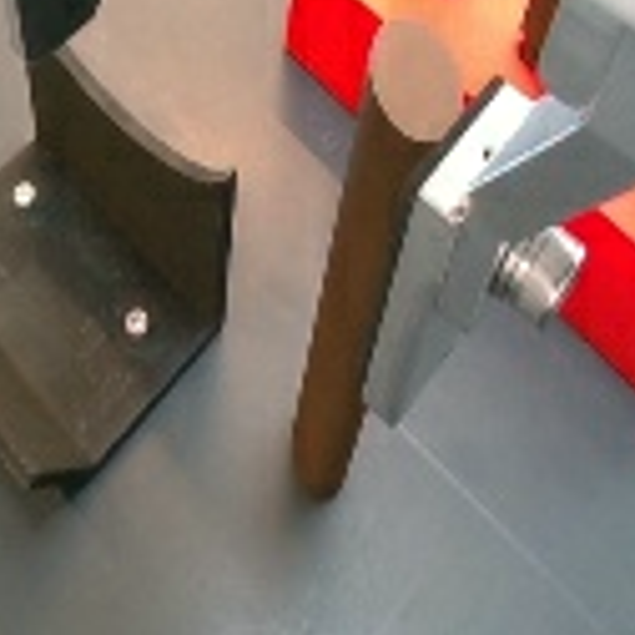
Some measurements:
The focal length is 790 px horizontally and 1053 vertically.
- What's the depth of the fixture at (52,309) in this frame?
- roughly 12.8 inches
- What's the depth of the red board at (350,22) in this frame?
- roughly 15.2 inches
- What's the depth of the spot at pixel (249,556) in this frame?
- roughly 11.8 inches
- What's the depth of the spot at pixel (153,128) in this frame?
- roughly 15.3 inches
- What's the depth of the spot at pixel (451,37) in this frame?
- roughly 14.7 inches
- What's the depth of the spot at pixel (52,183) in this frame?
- roughly 13.9 inches
